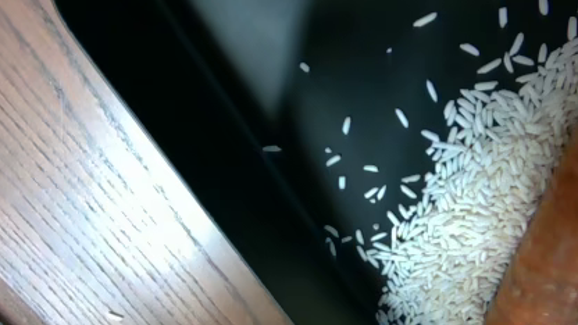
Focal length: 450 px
Does the camera see the point at 456,261 at a greater distance than the point at 136,272? True or false? false
Does the camera see the point at 185,282 at a greater distance than the point at 167,142? True or false? true
Does the camera see the point at 138,235 at a greater distance than the point at 523,175? True or false? true
Camera distance of the point at 395,114? 0.150 m
how far the point at 456,261 from the point at 395,114 0.061 m
Say how far the point at 167,142 is from the point at 138,235. 0.077 m
what is distance between the point at 136,272 and the point at 523,175 0.157 m
